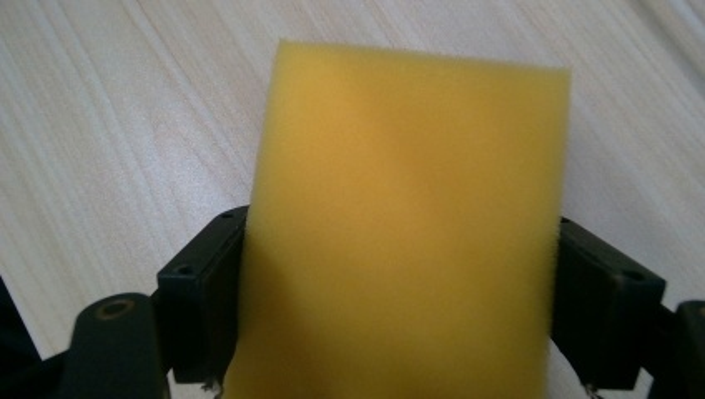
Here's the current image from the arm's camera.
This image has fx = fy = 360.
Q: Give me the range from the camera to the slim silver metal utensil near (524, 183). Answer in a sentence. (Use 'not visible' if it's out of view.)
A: not visible
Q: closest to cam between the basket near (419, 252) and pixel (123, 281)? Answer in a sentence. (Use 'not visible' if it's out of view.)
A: not visible
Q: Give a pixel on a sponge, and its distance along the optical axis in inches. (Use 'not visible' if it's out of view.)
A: (408, 216), 3.1 inches
